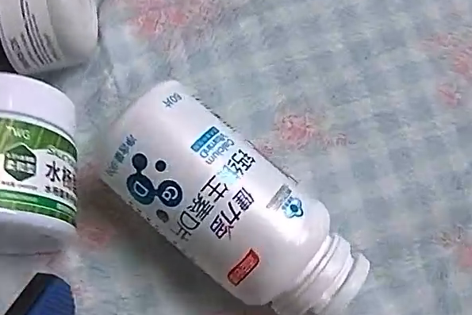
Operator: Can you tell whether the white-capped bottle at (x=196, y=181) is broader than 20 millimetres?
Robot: yes
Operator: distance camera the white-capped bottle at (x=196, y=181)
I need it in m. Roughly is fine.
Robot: About 0.16 metres.
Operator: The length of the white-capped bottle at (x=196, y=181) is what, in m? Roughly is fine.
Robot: around 0.11 metres
